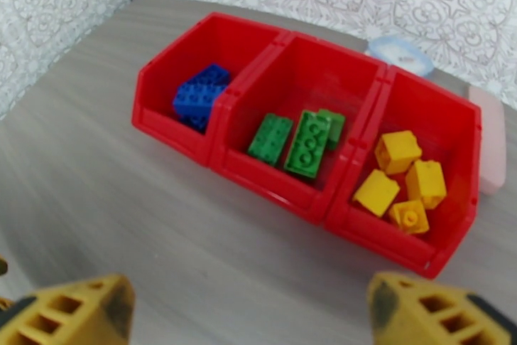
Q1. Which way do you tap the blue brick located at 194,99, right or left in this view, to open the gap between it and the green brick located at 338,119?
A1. left

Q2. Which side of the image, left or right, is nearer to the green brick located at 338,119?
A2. right

